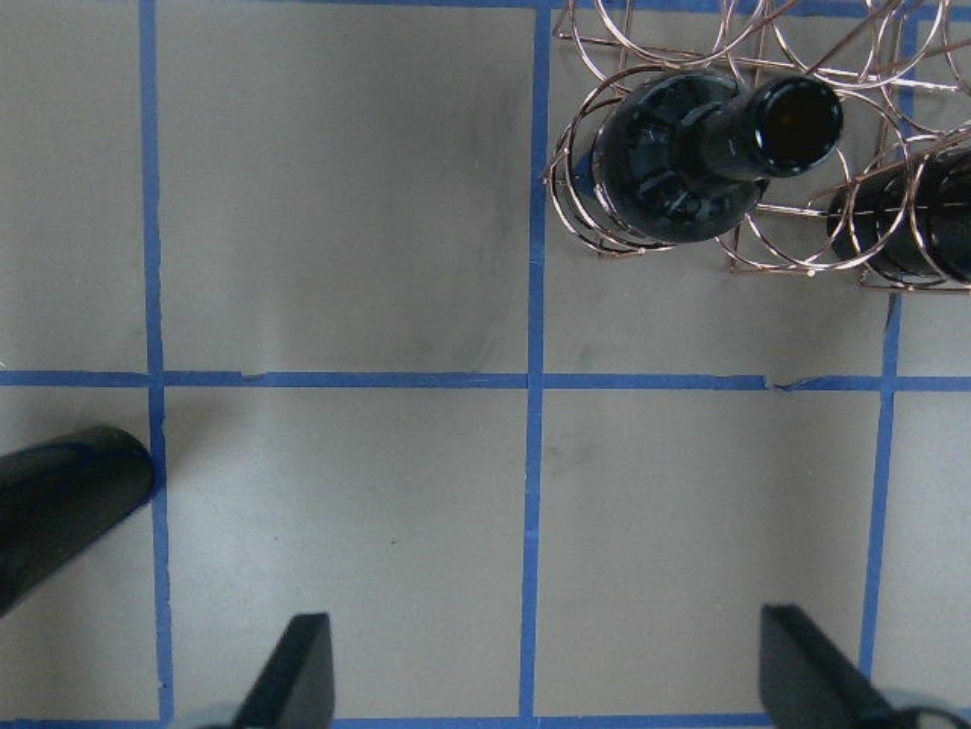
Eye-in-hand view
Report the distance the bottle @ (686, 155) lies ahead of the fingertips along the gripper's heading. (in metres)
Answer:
0.109 m in the pointing direction.
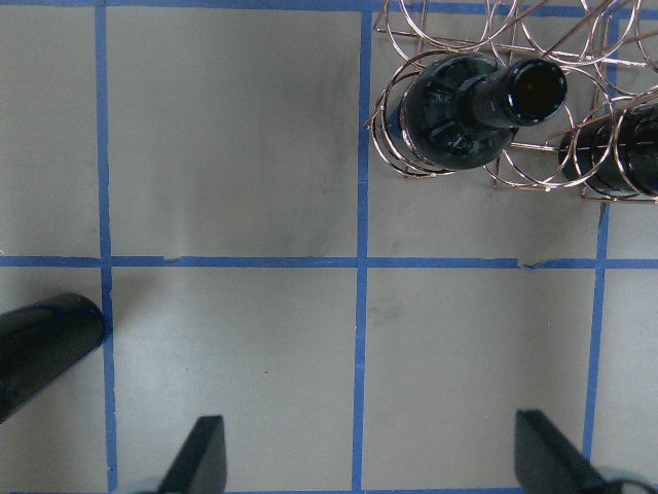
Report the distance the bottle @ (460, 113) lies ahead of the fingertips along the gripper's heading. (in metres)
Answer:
0.116 m in the pointing direction.
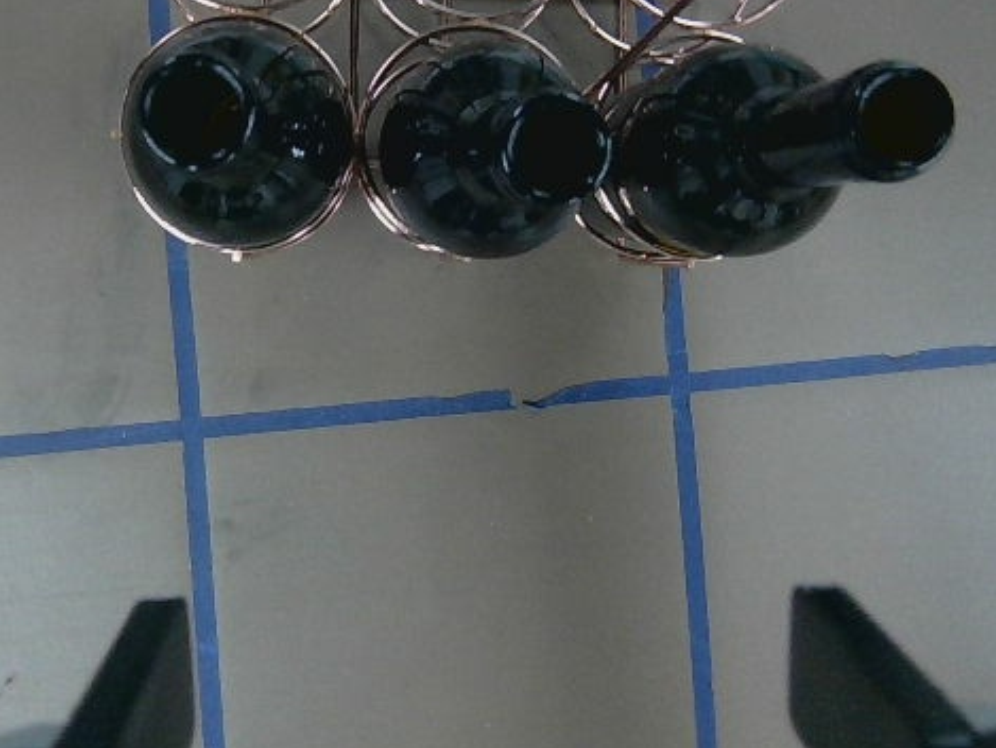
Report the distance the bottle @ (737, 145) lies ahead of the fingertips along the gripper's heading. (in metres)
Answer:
0.148 m in the pointing direction.
